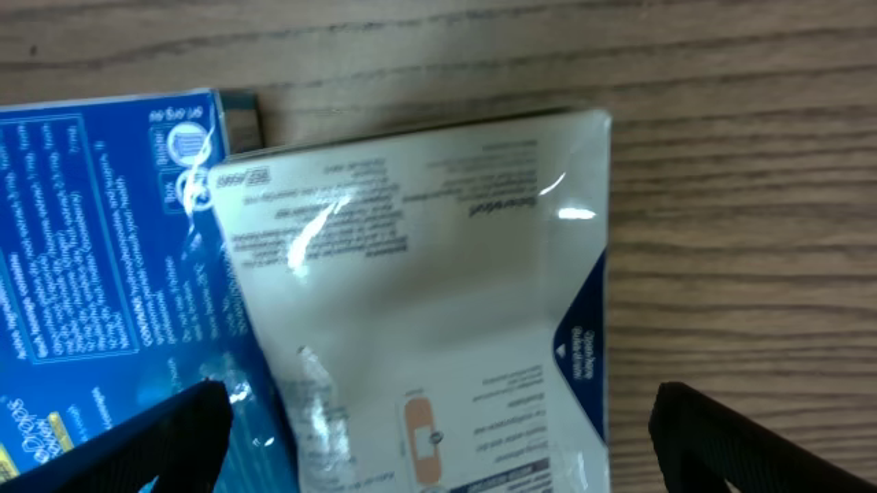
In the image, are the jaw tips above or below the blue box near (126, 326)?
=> In the image, the jaw tips are below the blue box near (126, 326).
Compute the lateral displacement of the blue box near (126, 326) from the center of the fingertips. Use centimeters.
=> From here, 7.1 centimeters to the left.
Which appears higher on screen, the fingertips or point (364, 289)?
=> In the photo, point (364, 289) appears higher than the fingertips.
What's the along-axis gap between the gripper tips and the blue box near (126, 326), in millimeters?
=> 13 millimeters from the fingertips.
